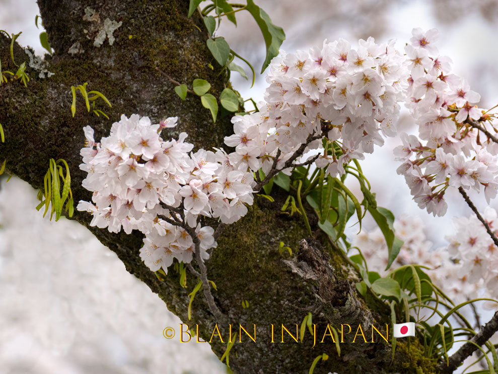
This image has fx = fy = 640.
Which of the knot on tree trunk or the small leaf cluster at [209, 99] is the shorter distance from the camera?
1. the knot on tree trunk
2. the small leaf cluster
1.
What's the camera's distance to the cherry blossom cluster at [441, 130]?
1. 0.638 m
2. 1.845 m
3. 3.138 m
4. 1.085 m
1.
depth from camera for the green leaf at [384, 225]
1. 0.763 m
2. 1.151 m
1.
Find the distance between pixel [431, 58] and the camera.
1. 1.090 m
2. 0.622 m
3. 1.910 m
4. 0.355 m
2.
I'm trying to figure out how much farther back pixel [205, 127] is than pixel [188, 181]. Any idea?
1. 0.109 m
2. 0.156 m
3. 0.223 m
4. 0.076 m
2.
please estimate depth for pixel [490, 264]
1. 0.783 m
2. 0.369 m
1.
